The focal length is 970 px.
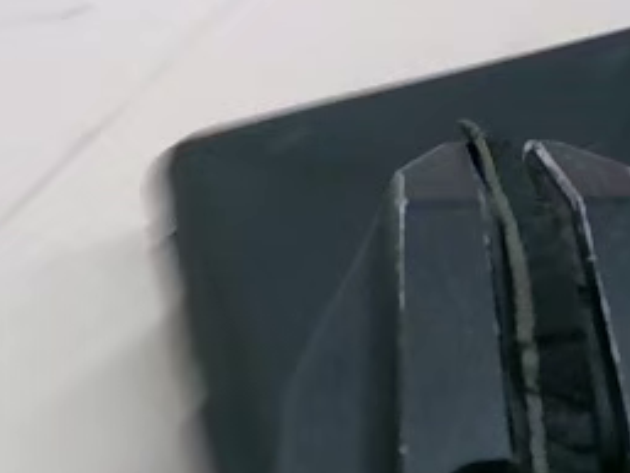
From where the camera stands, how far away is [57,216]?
37.7 cm

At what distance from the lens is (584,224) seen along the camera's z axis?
7.1cm

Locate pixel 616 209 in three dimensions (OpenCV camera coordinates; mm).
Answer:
(23, -2, 72)

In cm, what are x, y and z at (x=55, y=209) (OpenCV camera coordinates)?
(-9.6, -1.0, 38.1)

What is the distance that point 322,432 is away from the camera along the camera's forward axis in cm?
6.1

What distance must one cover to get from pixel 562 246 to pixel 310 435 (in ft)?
0.080

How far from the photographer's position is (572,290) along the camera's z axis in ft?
0.221

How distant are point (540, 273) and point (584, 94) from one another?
0.742ft

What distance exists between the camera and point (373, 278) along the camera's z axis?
7.1cm

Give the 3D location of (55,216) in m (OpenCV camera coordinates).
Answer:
(-0.095, -0.007, 0.377)

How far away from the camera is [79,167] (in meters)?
0.399

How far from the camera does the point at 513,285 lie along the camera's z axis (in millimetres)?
68

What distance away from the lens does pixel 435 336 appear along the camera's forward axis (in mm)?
63

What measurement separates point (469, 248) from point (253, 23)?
0.413 m

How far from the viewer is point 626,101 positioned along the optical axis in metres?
0.277

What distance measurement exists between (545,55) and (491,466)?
0.855 ft
